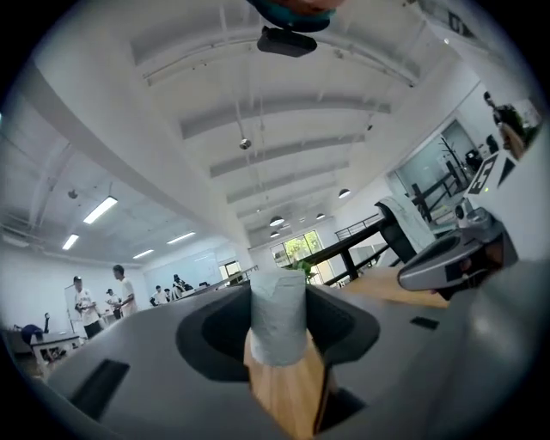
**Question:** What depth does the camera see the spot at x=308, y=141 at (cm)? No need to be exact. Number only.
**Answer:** 343

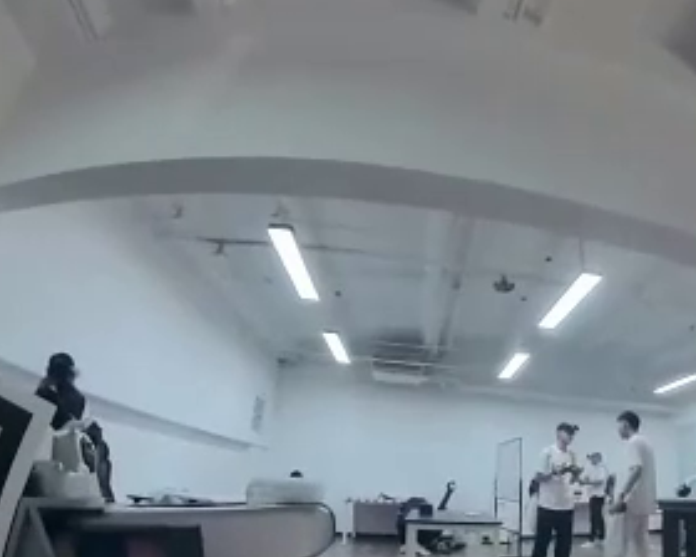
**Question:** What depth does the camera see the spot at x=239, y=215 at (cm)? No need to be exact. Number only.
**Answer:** 384

